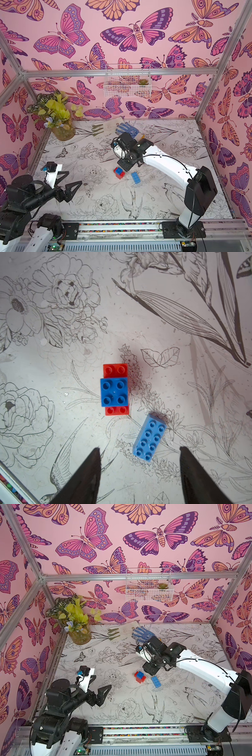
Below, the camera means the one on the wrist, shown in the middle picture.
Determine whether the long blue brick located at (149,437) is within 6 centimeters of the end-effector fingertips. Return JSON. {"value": false}
